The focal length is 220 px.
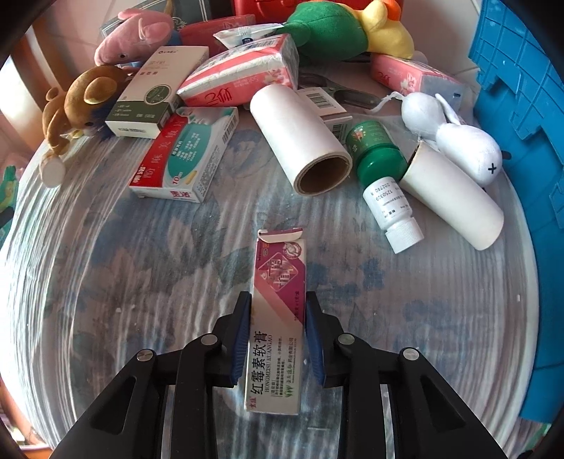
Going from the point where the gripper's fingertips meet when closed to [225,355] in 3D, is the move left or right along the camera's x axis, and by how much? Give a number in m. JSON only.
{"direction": "left", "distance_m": 0.021}

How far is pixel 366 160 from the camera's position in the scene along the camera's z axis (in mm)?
138

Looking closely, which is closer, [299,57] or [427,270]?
[427,270]

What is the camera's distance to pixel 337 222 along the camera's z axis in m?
0.153

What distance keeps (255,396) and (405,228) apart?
13.4 cm

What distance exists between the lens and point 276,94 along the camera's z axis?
14.8 centimetres

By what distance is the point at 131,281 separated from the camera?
0.458 ft

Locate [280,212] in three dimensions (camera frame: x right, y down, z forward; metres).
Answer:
(0.002, -0.021, 0.156)

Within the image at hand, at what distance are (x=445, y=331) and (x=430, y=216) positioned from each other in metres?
0.096

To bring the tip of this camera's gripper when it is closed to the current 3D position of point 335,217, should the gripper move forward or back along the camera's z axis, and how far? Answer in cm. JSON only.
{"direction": "forward", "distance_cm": 2.5}

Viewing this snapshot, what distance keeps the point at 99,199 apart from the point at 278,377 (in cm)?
23.0

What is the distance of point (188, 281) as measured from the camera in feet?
0.458

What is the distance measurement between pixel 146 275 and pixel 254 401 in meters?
0.116

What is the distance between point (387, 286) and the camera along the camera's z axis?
134 millimetres

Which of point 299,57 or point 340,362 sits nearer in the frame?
point 340,362

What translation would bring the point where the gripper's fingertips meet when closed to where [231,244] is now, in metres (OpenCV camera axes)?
(-0.033, -0.034, 0.019)

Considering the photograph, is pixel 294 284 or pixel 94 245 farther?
pixel 94 245

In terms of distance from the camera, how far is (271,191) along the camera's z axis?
163 millimetres

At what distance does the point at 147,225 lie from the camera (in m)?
0.156

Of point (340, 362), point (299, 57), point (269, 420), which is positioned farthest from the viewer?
point (299, 57)

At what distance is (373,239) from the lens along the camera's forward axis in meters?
0.147

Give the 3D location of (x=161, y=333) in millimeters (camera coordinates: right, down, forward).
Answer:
(-81, 63, 126)

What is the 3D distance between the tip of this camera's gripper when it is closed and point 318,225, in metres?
0.059

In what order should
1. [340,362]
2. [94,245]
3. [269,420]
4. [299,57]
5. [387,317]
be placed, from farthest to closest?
[299,57]
[94,245]
[387,317]
[269,420]
[340,362]

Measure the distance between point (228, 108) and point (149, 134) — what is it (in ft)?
0.287

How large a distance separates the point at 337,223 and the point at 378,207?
3.2 centimetres

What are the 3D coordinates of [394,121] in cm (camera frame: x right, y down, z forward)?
(13.0, -13.4, 19.0)
